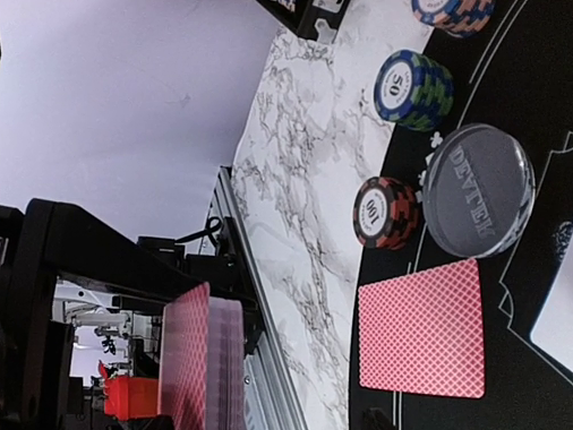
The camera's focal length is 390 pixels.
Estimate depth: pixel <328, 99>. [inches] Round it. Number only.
12

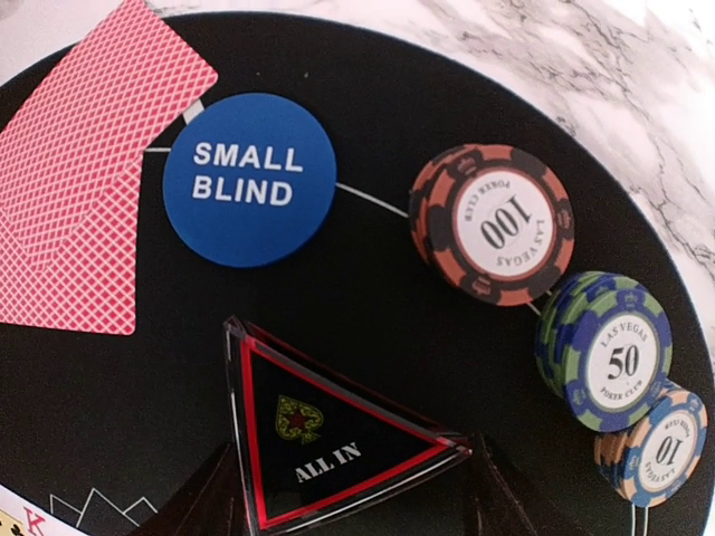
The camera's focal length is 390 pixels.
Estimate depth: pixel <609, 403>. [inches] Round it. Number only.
3

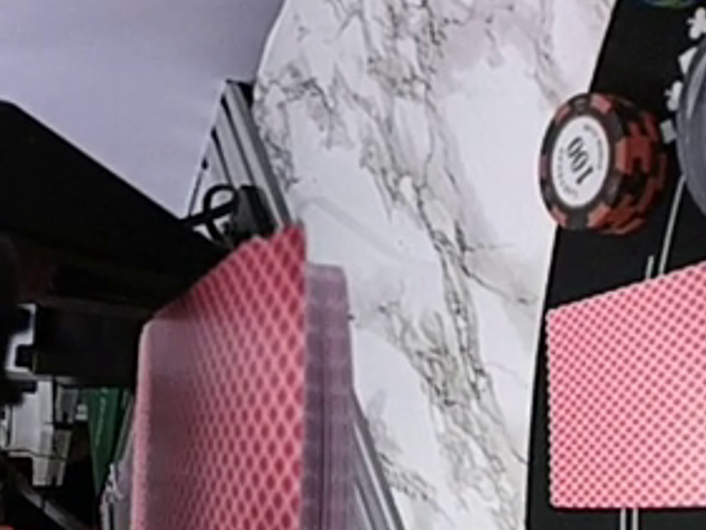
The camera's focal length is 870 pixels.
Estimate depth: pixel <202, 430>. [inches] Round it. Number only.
5

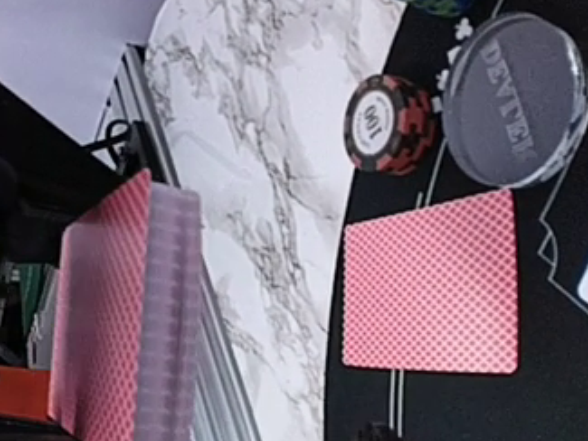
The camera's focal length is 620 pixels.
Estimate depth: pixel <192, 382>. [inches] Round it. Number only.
5

